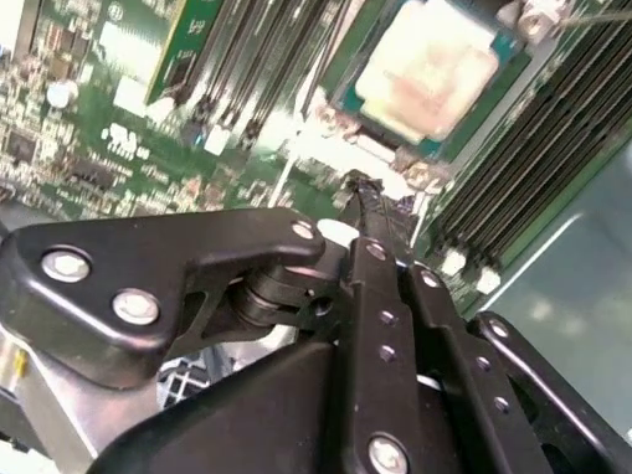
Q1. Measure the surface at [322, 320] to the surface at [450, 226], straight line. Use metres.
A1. 0.127

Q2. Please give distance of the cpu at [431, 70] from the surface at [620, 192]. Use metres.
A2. 0.093

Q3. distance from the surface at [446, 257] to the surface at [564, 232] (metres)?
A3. 0.054

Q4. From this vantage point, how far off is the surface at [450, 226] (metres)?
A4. 0.224

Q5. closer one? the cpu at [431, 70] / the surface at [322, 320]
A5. surface at [322, 320]

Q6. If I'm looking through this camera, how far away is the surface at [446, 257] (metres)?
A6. 0.219

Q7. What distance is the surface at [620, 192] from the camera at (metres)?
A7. 0.196

